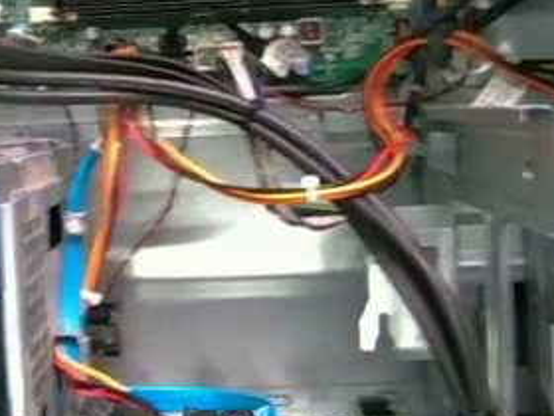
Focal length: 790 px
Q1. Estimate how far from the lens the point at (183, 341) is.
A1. Roughly 0.373 m

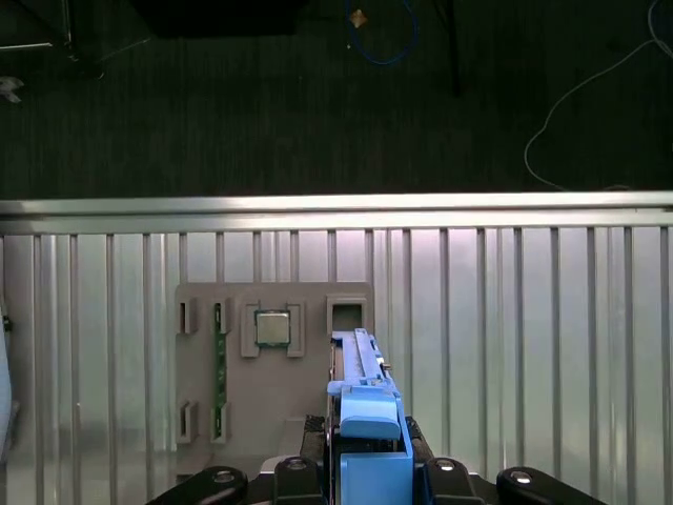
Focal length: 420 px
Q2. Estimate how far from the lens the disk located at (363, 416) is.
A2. Roughly 0.126 m

